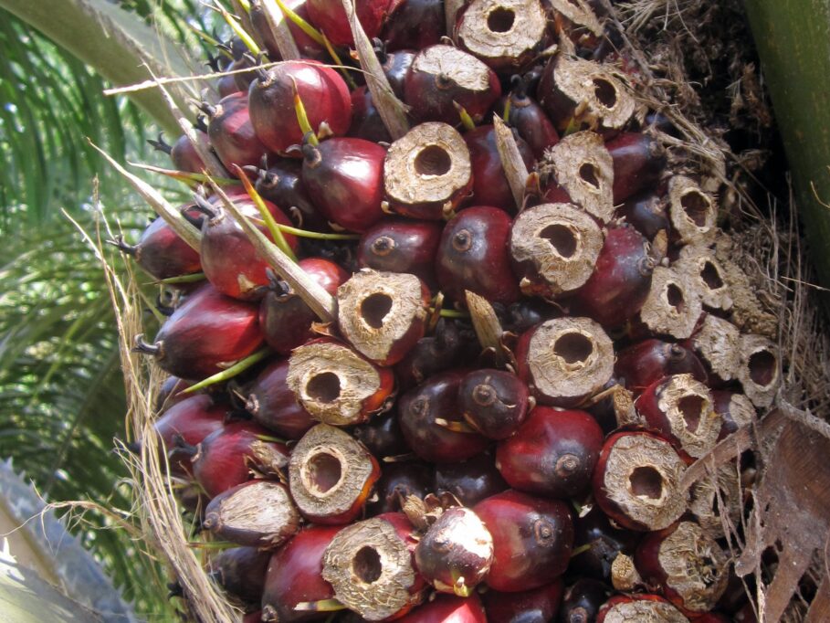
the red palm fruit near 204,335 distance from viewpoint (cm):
41.6
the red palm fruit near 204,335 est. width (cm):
2.6
